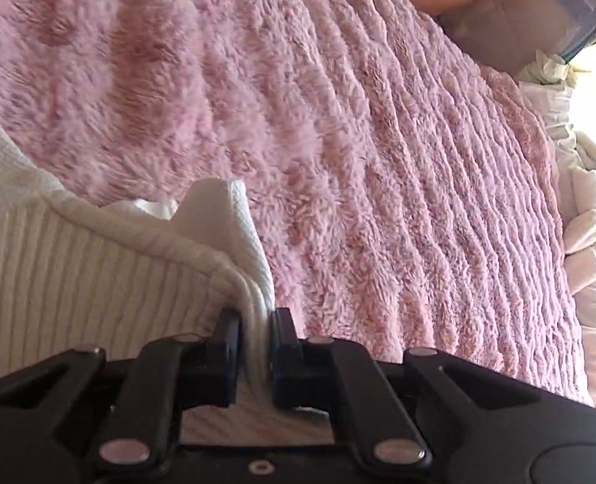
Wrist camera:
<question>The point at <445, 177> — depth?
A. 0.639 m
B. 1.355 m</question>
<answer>A</answer>
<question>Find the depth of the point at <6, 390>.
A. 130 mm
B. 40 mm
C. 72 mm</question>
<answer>C</answer>
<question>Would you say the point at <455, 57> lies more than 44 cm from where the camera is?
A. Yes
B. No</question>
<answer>A</answer>
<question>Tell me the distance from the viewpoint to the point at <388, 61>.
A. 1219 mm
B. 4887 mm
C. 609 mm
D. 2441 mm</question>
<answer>C</answer>
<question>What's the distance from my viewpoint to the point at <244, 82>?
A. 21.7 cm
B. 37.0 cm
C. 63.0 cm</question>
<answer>B</answer>
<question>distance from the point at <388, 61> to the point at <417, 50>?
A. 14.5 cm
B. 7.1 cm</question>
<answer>A</answer>
